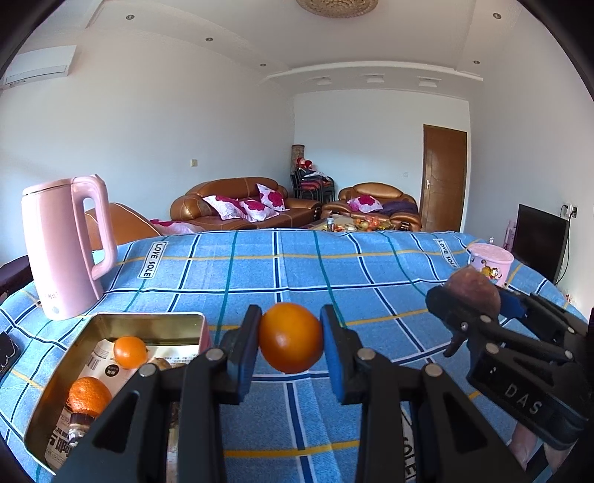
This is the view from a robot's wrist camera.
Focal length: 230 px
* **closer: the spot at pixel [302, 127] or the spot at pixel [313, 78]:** the spot at pixel [313, 78]
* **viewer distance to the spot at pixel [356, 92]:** 3.5 meters
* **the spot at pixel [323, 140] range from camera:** 4.1 meters
